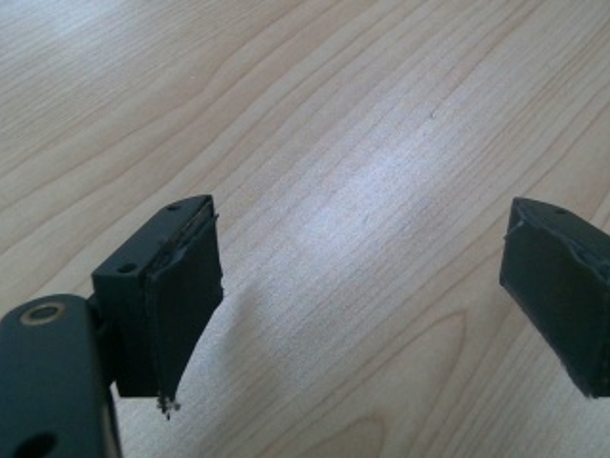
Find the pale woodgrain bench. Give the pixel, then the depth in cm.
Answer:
(361, 115), 15.4 cm

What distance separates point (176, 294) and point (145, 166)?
0.08 m

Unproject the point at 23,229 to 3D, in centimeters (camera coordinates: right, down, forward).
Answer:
(-9.1, 0.0, 14.0)

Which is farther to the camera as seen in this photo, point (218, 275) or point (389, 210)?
point (389, 210)

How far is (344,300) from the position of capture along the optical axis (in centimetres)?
12.8

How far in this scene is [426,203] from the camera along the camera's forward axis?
13.9 centimetres

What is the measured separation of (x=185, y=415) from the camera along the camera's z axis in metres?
0.12

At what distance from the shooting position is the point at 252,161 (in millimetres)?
147

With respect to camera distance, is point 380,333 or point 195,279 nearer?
point 195,279

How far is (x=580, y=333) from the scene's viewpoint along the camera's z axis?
7.6cm

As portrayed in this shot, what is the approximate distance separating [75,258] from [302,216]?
0.07 metres

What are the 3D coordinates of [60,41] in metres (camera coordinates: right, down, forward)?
(-0.098, -0.075, 0.171)

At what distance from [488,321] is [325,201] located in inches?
2.56

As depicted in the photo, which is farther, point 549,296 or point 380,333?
point 380,333

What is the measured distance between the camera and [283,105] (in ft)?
0.51

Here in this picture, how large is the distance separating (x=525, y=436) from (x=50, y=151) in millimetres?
178

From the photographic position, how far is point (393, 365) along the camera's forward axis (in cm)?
12.0

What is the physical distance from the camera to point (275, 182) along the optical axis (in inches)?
5.67
